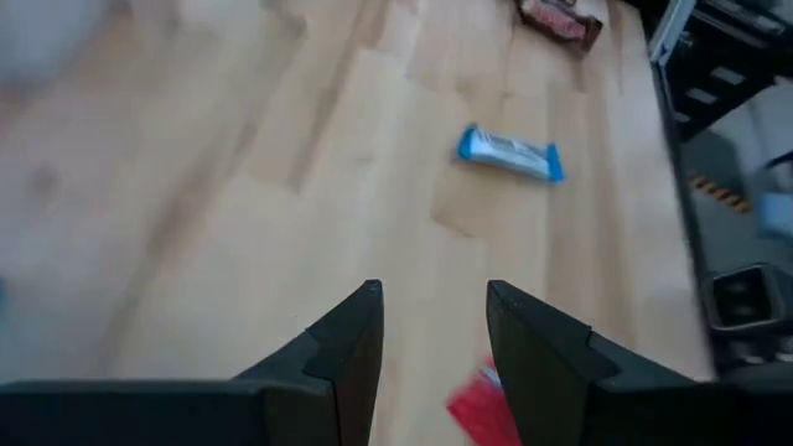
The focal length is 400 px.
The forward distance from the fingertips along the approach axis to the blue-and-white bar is 21 centimetres.
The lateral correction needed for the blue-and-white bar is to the right.
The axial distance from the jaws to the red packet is 8 centimetres.
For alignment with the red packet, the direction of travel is right.
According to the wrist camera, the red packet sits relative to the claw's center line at 11 centimetres down.
